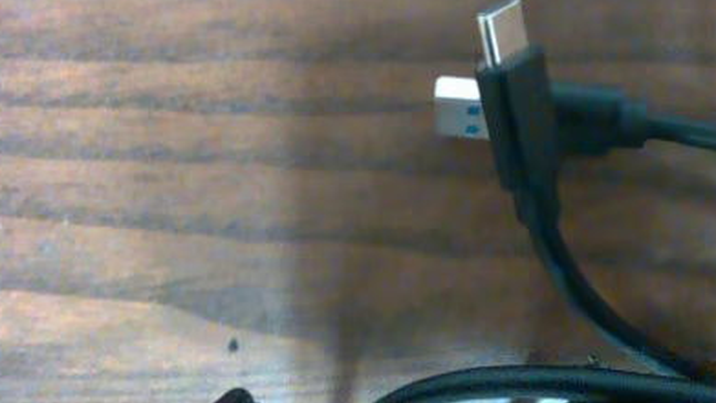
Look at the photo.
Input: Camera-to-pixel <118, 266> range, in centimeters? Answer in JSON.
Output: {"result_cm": 12.5}
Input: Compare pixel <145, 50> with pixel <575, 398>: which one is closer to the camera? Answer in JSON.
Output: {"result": "pixel <575, 398>"}
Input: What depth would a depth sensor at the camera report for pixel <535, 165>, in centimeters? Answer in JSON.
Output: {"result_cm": 9.9}
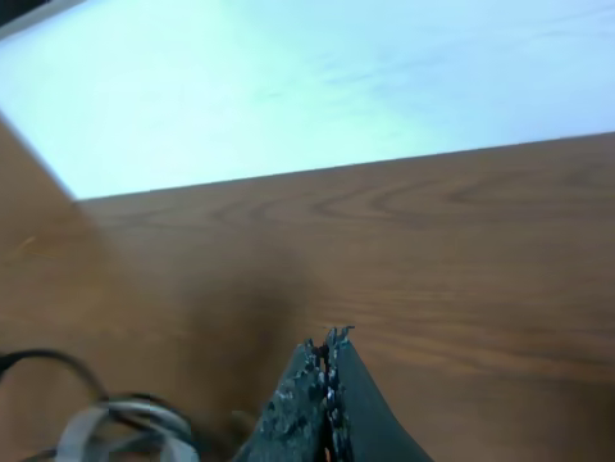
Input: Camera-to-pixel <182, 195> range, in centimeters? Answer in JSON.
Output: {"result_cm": 81.5}
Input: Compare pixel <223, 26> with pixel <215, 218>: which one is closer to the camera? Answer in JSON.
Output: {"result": "pixel <223, 26>"}
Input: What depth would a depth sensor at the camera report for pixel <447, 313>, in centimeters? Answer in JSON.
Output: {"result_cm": 41.0}
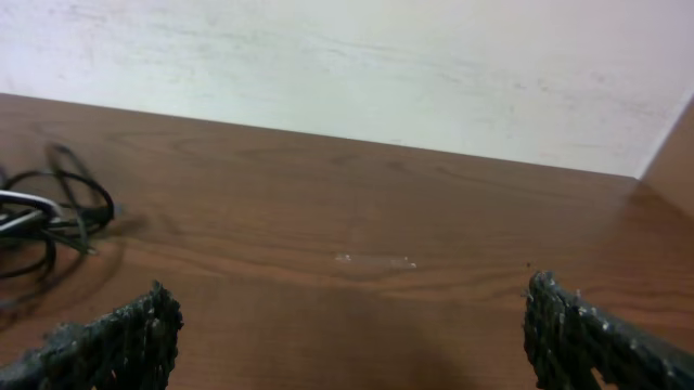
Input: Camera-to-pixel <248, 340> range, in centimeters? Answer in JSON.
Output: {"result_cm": 26.5}
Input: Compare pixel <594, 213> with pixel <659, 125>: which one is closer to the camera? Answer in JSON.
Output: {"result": "pixel <594, 213>"}
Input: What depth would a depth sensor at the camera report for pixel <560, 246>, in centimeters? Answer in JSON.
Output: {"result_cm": 42.2}
